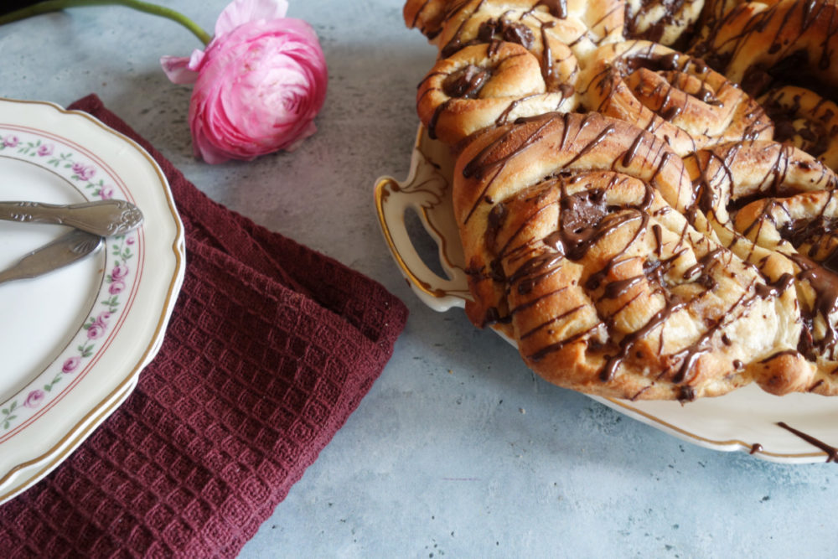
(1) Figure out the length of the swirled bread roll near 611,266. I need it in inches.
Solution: about 4.7 inches
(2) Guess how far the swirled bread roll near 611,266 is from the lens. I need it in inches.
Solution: about 9.7 inches
